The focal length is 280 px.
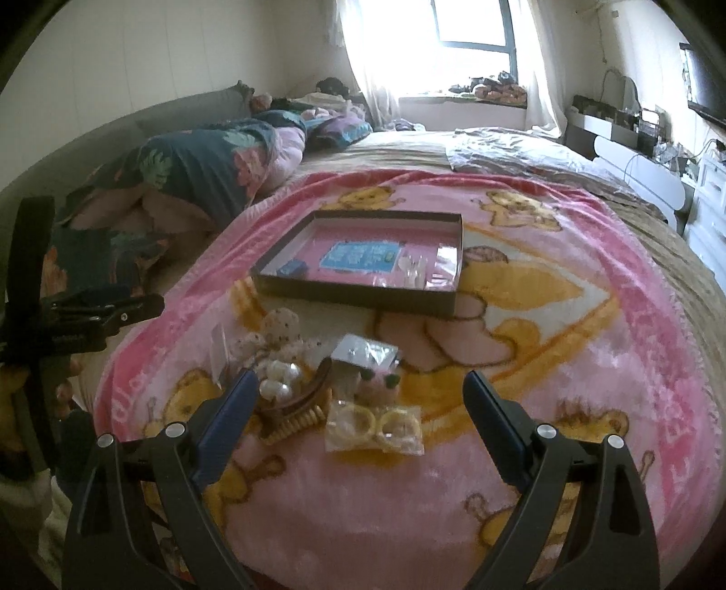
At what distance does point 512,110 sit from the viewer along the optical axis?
6.479ft

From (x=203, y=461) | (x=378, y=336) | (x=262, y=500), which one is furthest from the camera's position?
(x=378, y=336)

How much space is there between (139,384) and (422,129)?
8.670 ft

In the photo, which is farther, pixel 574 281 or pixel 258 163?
pixel 258 163

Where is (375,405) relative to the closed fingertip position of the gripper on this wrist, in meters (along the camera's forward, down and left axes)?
(0.105, 0.059, -0.013)

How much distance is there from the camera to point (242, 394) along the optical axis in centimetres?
9.9

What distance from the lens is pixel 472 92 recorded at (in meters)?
2.05

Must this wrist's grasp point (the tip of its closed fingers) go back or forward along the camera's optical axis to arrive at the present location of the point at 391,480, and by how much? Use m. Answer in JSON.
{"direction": "forward", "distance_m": 0.060}

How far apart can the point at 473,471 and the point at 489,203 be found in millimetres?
558

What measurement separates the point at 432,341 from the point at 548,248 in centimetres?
30.4

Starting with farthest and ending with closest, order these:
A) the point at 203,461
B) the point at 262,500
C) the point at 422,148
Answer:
1. the point at 422,148
2. the point at 262,500
3. the point at 203,461

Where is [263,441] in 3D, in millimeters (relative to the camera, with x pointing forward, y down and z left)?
(226, 134, 90)

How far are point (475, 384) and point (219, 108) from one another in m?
2.17

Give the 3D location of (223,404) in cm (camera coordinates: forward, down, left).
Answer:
(8.7, 3.8, 5.0)

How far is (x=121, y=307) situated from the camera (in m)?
0.14

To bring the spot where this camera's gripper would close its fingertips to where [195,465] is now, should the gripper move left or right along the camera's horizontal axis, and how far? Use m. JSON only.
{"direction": "left", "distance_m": 0.050}

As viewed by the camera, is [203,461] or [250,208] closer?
[203,461]

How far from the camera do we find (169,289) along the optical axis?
510mm

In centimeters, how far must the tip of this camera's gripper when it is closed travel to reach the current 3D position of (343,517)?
14.4

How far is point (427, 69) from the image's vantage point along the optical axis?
6.952ft

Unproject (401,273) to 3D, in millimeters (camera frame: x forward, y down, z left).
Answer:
(405, -37, -60)

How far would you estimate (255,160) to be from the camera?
0.63m

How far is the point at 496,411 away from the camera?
8.4cm

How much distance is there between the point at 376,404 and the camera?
235mm

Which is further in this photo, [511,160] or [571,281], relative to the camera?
[511,160]

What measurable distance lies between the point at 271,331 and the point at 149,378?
0.711 ft

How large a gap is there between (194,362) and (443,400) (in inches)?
12.24
